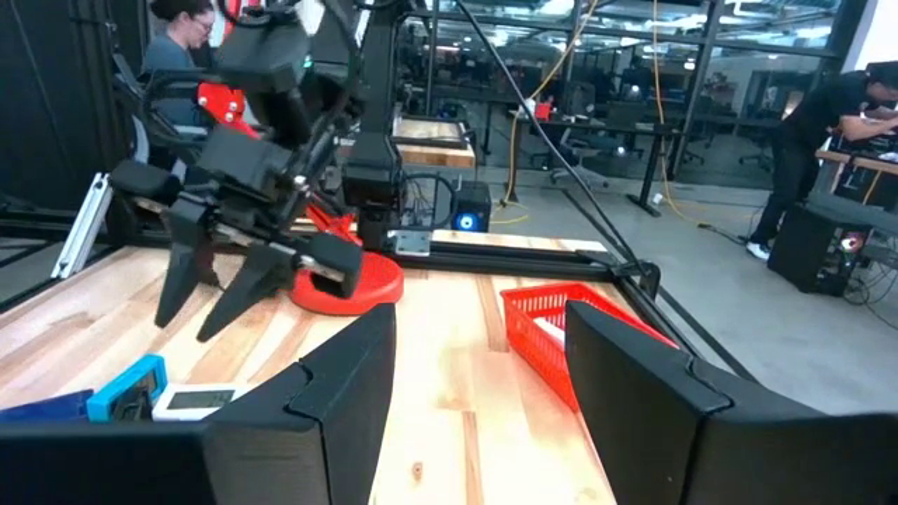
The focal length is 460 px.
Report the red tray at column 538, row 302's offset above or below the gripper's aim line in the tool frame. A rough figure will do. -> 0.18 metres down
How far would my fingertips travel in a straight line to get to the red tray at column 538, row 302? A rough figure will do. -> 0.42 metres
